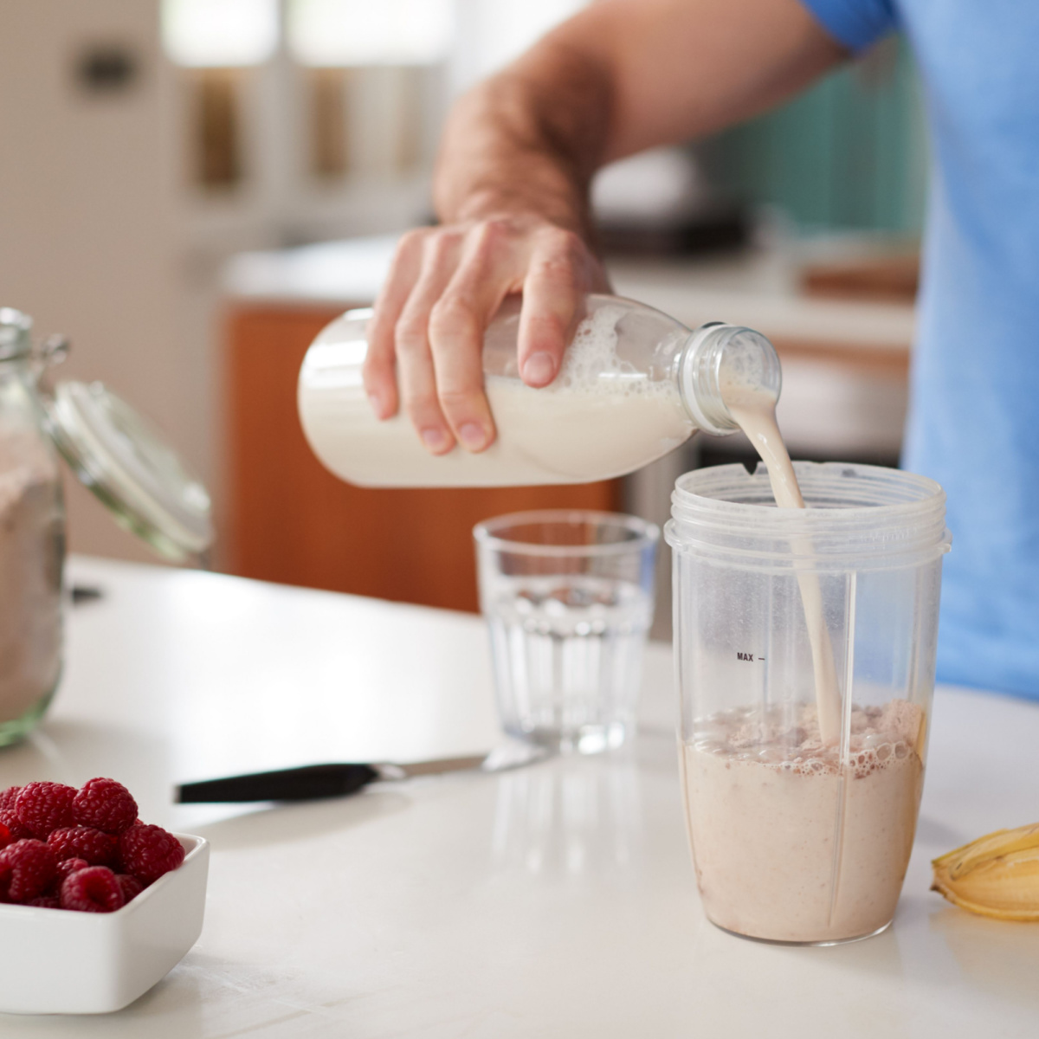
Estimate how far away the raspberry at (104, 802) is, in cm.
102.1
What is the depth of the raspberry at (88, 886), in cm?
98.9
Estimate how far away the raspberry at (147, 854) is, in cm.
101.3
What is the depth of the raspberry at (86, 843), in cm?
100.9
